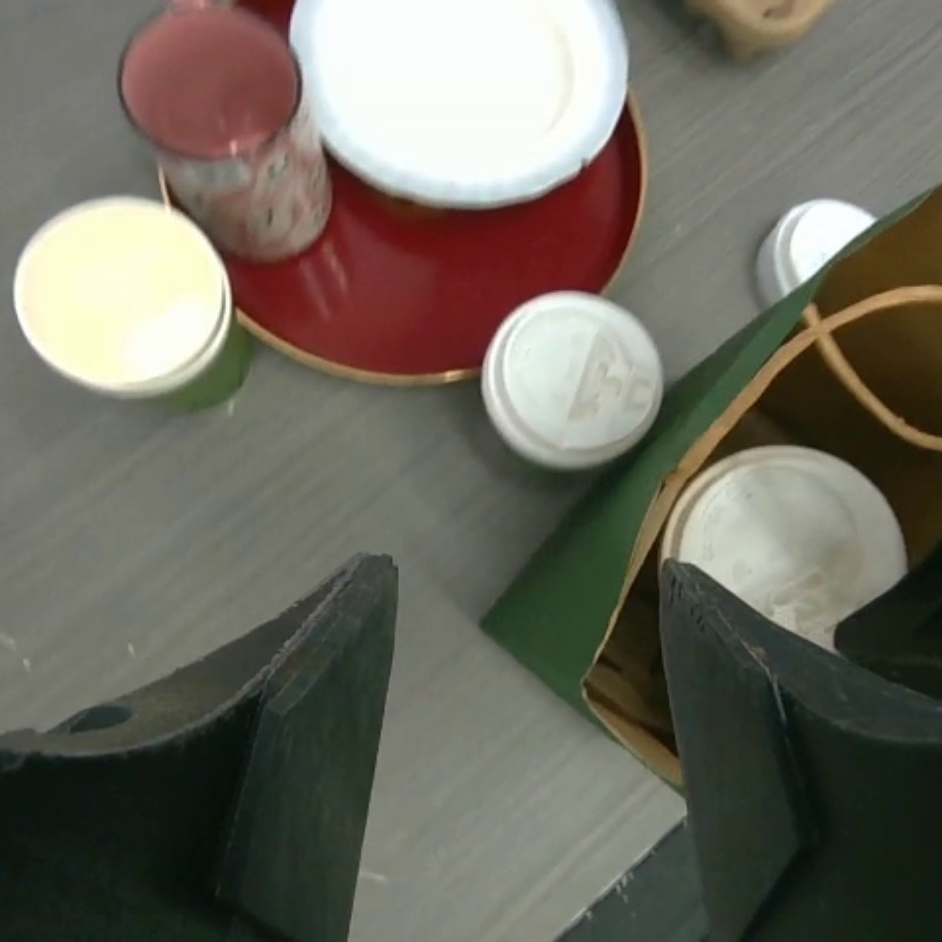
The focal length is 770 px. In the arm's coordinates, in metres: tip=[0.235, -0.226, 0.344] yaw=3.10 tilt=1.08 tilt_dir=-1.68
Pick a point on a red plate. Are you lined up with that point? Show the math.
Red plate: pixel (444, 295)
Where the gripper would land if lowered straight down: (462, 610)
Offset right in the picture ≈ -0.015 m
Offset up in the picture ≈ 0.199 m
Picture right, in the arm's axes = (cos(yaw), sin(yaw)) = (cos(3.10), sin(3.10)) = (-0.999, 0.042)
Picture up, in the arm's axes = (-sin(yaw), cos(yaw)) = (-0.042, -0.999)
Move = offset right * picture right + offset up * picture up = -0.015 * (-0.999, 0.042) + 0.199 * (-0.042, -0.999) = (0.007, -0.199) m
Goal = tip + move = (0.235, -0.226) + (0.007, -0.199) = (0.242, -0.425) m
Length of the move = sqrt(0.007^2 + (-0.199)^2) = 0.199 m
Lined up (within 0.02 m)? 0.199 >= 0.02, so no
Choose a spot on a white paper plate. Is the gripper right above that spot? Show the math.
White paper plate: pixel (460, 89)
Where the gripper would land if lowered straight down: (462, 610)
Offset right in the picture ≈ -0.010 m
Offset up in the picture ≈ 0.329 m
Picture right, in the arm's axes = (cos(yaw), sin(yaw)) = (cos(3.10), sin(3.10)) = (-0.999, 0.042)
Picture up, in the arm's axes = (-sin(yaw), cos(yaw)) = (-0.042, -0.999)
Move = offset right * picture right + offset up * picture up = -0.010 * (-0.999, 0.042) + 0.329 * (-0.042, -0.999) = (-0.004, -0.329) m
Goal = tip + move = (0.235, -0.226) + (-0.004, -0.329) = (0.231, -0.555) m
Length of the move = sqrt((-0.004)^2 + (-0.329)^2) = 0.329 m
Lined up (within 0.02 m)? 0.329 >= 0.02, so no
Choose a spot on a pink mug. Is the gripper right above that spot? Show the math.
Pink mug: pixel (230, 118)
Where the gripper would land if lowered straight down: (462, 610)
Offset right in the picture ≈ -0.121 m
Offset up in the picture ≈ 0.229 m
Picture right, in the arm's axes = (cos(yaw), sin(yaw)) = (cos(3.10), sin(3.10)) = (-0.999, 0.042)
Picture up, in the arm's axes = (-sin(yaw), cos(yaw)) = (-0.042, -0.999)
Move = offset right * picture right + offset up * picture up = -0.121 * (-0.999, 0.042) + 0.229 * (-0.042, -0.999) = (0.111, -0.234) m
Goal = tip + move = (0.235, -0.226) + (0.111, -0.234) = (0.346, -0.460) m
Length of the move = sqrt(0.111^2 + (-0.234)^2) = 0.259 m
Lined up (within 0.02 m)? 0.259 >= 0.02, so no
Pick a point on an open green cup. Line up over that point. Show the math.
Open green cup: pixel (124, 295)
Where the gripper would land if lowered straight down: (462, 610)
Offset right in the picture ≈ -0.161 m
Offset up in the picture ≈ 0.137 m
Picture right, in the arm's axes = (cos(yaw), sin(yaw)) = (cos(3.10), sin(3.10)) = (-0.999, 0.042)
Picture up, in the arm's axes = (-sin(yaw), cos(yaw)) = (-0.042, -0.999)
Move = offset right * picture right + offset up * picture up = -0.161 * (-0.999, 0.042) + 0.137 * (-0.042, -0.999) = (0.155, -0.144) m
Goal = tip + move = (0.235, -0.226) + (0.155, -0.144) = (0.390, -0.370) m
Length of the move = sqrt(0.155^2 + (-0.144)^2) = 0.212 m
Lined up before the move (within 0.02 m)? 0.212 >= 0.02, so no
